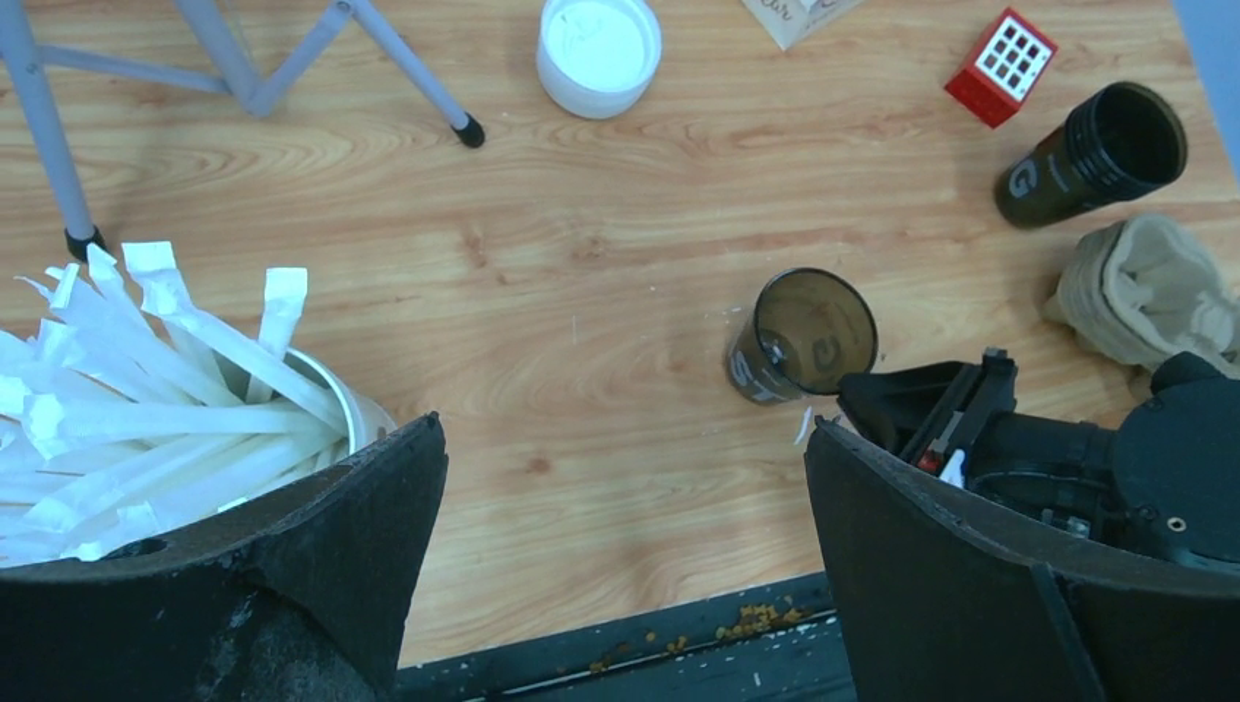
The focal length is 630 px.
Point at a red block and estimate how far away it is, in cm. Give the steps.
Pixel: (992, 84)
Opposite edges: (974, 48), (1032, 90)
Apparent size = sqrt((1032 - 974)^2 + (90 - 48)^2) = 72 px
Actual size: about 6.7 cm
Distance from the camera = focal length * actual size / apparent size = 630 * 6.7 / 72 = 58.6 cm
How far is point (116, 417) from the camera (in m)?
0.227
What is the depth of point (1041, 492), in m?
0.275
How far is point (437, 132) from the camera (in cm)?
49.2
